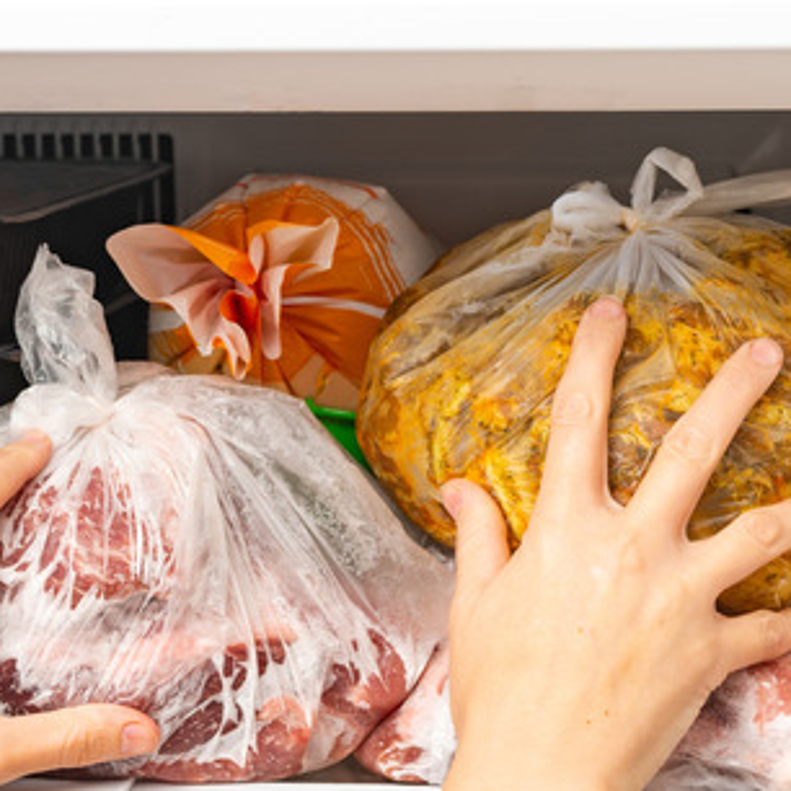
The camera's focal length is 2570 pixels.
how far between the plastic bag of raw meat at (189, 562) and the knotted plastic bag at (675, 342)
(in centimeters) 17.2 cm.
the plastic bag of raw meat at (189, 562), width
(in centimeters) 15.7 cm.
Please tell me the depth of the packaged meat at (781, 719) as seen from the camera. (in centimeters) 81.9 cm.
